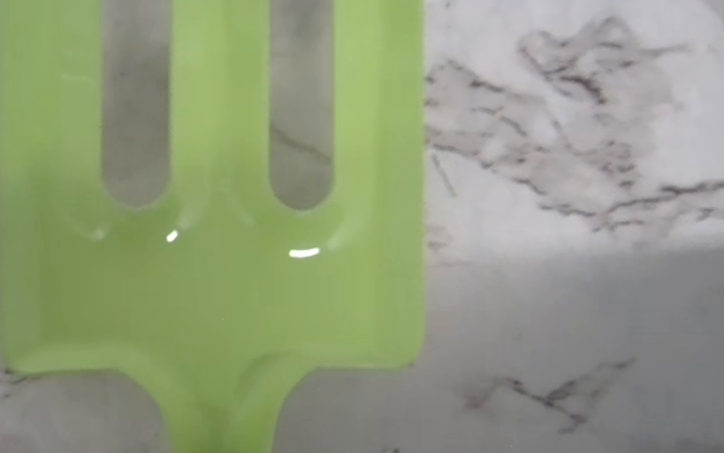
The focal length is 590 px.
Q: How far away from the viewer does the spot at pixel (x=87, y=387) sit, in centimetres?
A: 10.1cm
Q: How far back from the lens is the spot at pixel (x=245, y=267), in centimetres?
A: 8.6cm
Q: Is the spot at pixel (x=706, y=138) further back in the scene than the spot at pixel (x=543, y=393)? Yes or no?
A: Yes
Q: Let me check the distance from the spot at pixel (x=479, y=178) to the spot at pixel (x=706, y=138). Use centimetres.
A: 5.0cm
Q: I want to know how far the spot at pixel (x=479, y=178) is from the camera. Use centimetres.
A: 13.2cm
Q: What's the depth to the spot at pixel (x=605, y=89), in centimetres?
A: 14.3cm
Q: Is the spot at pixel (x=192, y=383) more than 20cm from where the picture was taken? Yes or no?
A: No
